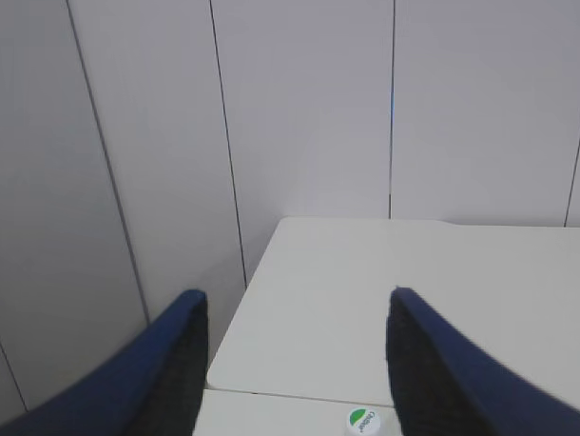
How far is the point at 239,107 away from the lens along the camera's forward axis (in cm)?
110.5

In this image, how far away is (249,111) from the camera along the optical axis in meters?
1.107

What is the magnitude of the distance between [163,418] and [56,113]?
3.651ft

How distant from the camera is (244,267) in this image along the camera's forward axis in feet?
4.323

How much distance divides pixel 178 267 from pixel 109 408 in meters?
1.320

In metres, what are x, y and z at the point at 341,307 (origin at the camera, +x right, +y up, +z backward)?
(0.095, -0.163, -0.868)

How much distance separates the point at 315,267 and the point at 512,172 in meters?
0.506

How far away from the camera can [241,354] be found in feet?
2.539

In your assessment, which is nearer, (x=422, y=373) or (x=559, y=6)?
(x=422, y=373)

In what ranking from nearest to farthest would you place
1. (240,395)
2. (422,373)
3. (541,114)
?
(422,373), (240,395), (541,114)

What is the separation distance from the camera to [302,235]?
44.69 inches

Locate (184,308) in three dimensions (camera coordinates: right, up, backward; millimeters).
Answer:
(-23, -20, -104)

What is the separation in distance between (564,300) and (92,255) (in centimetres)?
104.2

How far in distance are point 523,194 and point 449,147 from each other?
20.9 centimetres

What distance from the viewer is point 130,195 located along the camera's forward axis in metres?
1.266

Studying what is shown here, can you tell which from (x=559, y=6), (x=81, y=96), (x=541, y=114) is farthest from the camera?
(x=81, y=96)

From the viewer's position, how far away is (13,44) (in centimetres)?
92.4

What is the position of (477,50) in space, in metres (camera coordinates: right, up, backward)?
(0.389, 0.346, -0.964)

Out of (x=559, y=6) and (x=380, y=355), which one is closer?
(x=380, y=355)

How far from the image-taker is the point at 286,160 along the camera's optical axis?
1.149 m

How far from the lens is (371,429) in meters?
0.412

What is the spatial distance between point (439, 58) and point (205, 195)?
65.5cm

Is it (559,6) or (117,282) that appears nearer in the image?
(559,6)
